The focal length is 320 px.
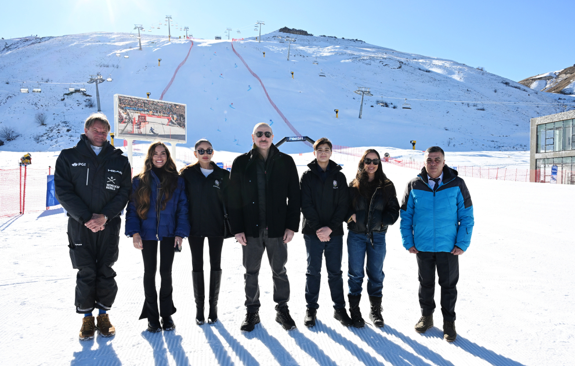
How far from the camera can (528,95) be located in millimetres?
57469

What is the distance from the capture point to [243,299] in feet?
12.5

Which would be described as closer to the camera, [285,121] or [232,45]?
[285,121]

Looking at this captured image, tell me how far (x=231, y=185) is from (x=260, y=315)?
1.43 meters

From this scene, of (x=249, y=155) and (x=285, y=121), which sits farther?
(x=285, y=121)

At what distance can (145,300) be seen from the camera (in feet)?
10.5

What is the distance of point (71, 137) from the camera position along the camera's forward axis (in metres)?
28.7

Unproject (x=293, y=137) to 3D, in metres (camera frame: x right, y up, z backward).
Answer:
(0.29, 2.25, -16.08)

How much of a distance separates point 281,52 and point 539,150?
49.3 m

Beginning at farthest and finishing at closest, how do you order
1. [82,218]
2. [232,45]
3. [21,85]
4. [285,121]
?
[232,45] → [21,85] → [285,121] → [82,218]

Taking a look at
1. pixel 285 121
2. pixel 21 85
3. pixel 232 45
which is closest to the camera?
pixel 285 121

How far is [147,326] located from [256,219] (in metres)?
1.53

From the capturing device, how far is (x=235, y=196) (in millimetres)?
3254

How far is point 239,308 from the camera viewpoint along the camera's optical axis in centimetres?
357

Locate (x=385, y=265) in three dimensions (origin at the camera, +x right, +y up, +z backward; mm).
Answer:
(1501, -1266, -4930)

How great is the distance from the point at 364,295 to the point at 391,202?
4.31 ft

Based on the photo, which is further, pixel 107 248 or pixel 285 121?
pixel 285 121

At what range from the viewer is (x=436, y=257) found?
3.20 metres

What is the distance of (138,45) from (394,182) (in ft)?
202

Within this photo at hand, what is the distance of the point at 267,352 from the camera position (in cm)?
277

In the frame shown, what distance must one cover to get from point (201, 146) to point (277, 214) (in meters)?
1.10

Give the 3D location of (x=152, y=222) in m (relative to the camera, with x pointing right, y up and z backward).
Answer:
(-1.33, -0.38, -3.16)

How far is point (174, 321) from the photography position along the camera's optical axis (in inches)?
130
